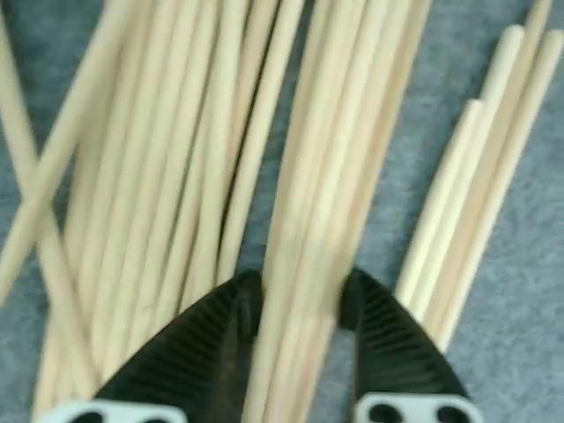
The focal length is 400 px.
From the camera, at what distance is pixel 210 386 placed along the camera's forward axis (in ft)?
0.27

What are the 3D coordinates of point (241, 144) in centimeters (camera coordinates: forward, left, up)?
(12.1, 1.5, 2.0)

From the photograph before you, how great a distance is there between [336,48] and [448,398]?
0.09 metres

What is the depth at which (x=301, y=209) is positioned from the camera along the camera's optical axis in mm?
119

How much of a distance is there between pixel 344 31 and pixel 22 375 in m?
0.14

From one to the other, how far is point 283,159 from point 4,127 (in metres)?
0.08

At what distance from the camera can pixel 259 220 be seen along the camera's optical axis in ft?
0.41

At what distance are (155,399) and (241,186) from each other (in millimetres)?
62

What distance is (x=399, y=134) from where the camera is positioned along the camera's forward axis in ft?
0.39

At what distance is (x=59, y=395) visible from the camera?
12.7 cm

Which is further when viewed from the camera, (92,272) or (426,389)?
(92,272)

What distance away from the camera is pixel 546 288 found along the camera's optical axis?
0.13 metres

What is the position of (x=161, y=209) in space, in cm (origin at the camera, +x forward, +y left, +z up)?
(12.0, 3.9, 0.1)

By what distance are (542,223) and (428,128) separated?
0.05 meters

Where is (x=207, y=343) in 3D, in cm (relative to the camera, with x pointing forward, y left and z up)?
(9.5, 2.0, -3.1)

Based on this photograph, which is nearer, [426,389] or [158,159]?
[426,389]

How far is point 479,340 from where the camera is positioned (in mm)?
130

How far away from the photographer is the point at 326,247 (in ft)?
0.40

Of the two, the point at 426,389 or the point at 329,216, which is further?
the point at 329,216

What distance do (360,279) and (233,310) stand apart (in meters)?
0.04

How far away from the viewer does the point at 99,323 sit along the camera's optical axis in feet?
0.41
